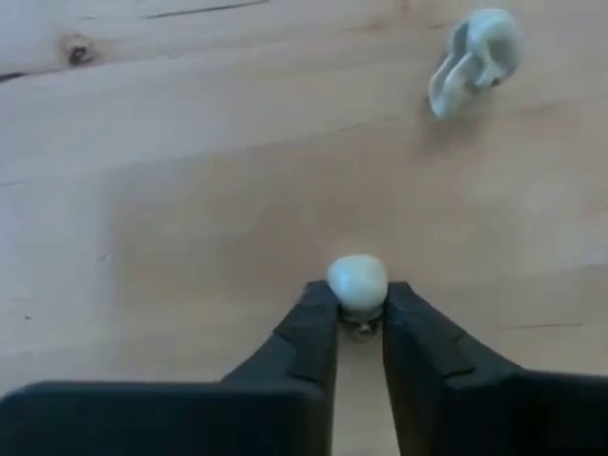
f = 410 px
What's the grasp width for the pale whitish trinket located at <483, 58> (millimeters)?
15 millimeters
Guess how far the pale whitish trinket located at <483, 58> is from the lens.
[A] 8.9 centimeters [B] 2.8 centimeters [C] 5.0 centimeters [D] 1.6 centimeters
A
